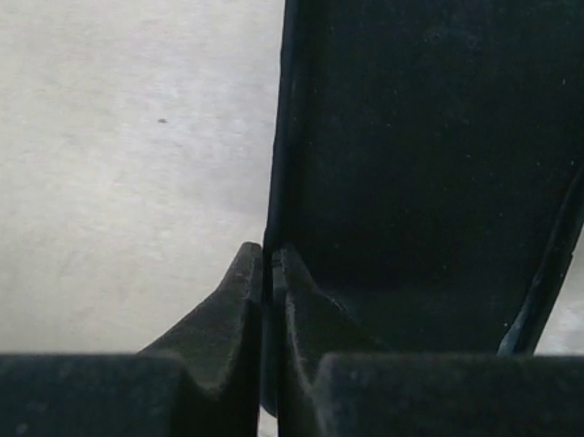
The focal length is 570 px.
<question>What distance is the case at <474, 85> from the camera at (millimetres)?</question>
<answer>135 mm</answer>
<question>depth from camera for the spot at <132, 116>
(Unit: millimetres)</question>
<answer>170 mm</answer>
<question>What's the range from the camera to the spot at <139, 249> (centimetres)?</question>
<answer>19.3 cm</answer>
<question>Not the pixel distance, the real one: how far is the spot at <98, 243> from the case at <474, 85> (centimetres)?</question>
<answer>13.3 cm</answer>
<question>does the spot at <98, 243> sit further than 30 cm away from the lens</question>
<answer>No</answer>
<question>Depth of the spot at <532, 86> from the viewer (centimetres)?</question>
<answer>13.3 cm</answer>
